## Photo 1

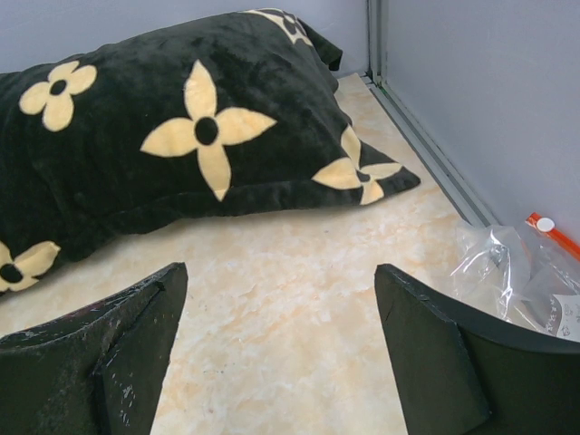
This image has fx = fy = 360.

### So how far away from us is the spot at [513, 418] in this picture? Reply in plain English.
It's about 6.5 centimetres away.

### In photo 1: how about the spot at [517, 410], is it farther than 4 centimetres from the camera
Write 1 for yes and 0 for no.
1

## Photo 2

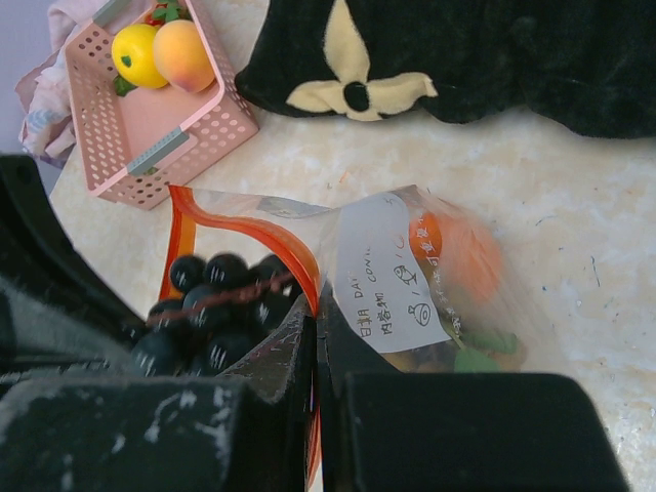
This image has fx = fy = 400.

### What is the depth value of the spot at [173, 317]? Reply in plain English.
The camera is 15.5 centimetres from the spot at [173, 317].

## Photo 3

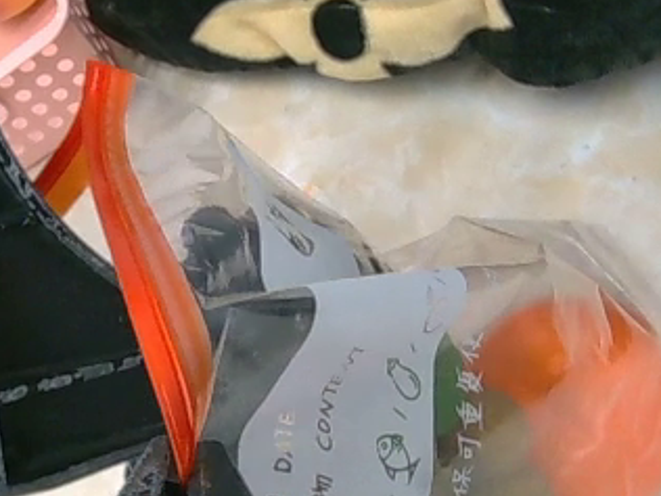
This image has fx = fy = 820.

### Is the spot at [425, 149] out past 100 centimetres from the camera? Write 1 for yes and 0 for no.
0

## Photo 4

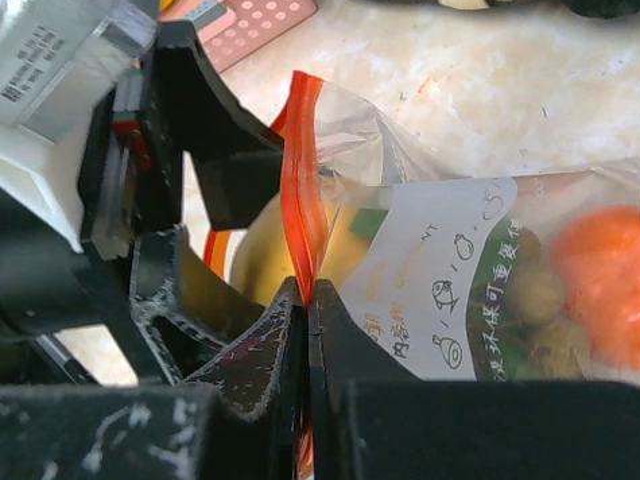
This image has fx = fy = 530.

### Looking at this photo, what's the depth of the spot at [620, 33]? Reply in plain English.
34.2 centimetres from the camera.

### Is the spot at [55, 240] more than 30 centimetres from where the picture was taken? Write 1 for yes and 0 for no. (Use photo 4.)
0

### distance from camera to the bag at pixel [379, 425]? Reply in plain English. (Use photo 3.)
16.6 centimetres.

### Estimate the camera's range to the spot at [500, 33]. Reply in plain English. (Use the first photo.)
Looks like 36.9 centimetres.

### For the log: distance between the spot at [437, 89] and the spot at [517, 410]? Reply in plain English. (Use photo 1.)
54.7 centimetres or so.

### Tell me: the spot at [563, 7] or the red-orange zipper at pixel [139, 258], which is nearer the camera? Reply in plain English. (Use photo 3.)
It's the red-orange zipper at pixel [139, 258].

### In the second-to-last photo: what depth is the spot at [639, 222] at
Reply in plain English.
It's 37.4 centimetres away.

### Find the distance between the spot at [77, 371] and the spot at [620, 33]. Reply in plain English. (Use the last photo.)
It comes to 52.1 centimetres.

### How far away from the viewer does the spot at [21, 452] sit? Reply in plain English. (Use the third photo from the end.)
Looks like 3.0 centimetres.

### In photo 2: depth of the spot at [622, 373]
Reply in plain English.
Somewhere near 28.7 centimetres.

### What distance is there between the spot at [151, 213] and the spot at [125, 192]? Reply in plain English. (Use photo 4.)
3.5 centimetres or so.

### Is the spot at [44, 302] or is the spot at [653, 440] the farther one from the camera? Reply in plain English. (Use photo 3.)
The spot at [653, 440], I'd say.

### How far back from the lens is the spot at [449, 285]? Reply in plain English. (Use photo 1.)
41.0 centimetres from the camera.

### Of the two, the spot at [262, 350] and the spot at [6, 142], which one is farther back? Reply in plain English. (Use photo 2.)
The more distant is the spot at [6, 142].

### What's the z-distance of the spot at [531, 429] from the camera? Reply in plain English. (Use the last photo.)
I'd estimate 3.3 centimetres.

